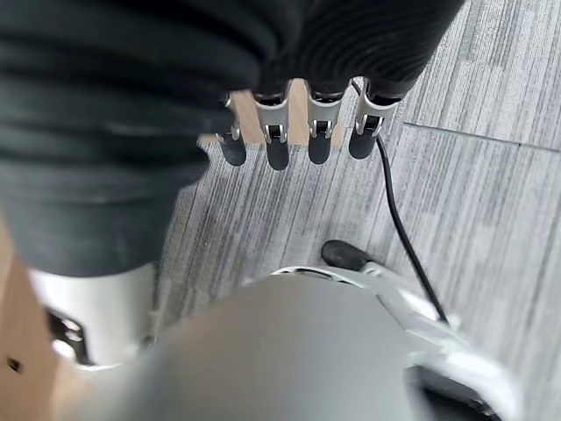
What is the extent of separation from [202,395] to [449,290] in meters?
0.62

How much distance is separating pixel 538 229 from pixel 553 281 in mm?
102

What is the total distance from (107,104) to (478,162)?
70.5 centimetres

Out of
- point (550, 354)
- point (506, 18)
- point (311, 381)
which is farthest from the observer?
point (506, 18)

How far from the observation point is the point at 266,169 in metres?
0.68

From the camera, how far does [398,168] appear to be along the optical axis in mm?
607

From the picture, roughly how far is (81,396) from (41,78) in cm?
17.6

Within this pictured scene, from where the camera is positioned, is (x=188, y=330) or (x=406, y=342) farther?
(x=406, y=342)

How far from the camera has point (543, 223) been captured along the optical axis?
533 mm

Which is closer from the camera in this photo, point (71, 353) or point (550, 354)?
point (71, 353)

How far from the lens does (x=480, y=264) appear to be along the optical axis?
554 millimetres

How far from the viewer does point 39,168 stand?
0.150 feet

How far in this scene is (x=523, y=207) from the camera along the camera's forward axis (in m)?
0.54

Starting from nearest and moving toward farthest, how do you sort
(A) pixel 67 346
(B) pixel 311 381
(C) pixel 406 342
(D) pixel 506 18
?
(A) pixel 67 346, (B) pixel 311 381, (C) pixel 406 342, (D) pixel 506 18

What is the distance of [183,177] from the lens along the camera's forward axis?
0.06 m

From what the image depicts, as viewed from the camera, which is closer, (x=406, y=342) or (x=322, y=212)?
(x=406, y=342)

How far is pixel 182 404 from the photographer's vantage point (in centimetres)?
9.2

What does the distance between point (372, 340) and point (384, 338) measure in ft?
0.04

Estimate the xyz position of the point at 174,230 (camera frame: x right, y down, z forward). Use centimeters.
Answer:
(-24.2, 1.7, 72.4)

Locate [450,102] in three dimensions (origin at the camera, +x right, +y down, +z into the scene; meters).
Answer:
(0.392, -0.259, 0.587)

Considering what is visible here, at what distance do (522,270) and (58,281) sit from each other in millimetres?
728

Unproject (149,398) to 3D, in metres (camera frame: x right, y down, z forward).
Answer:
(-0.039, 0.058, 0.091)

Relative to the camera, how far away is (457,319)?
555 millimetres
